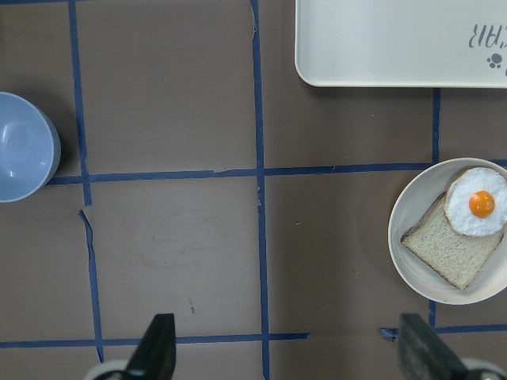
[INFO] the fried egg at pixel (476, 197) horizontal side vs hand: right
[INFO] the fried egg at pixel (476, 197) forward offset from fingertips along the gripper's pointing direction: 321mm
